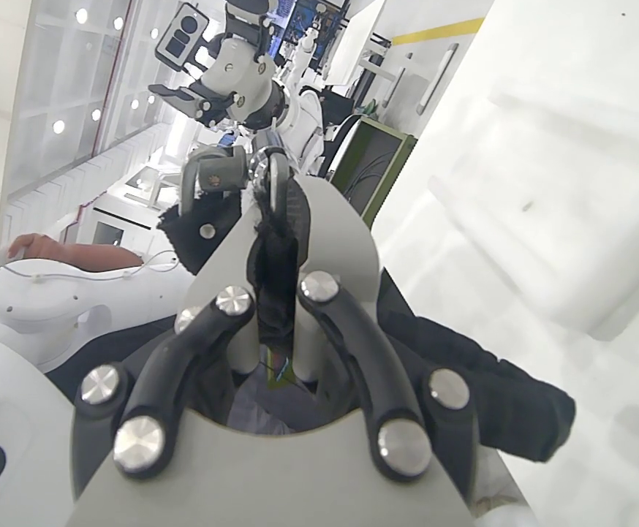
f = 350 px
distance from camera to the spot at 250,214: 11.6 centimeters
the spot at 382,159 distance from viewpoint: 86.2 centimeters
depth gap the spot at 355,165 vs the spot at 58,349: 61.8 centimeters
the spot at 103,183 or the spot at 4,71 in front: the spot at 4,71
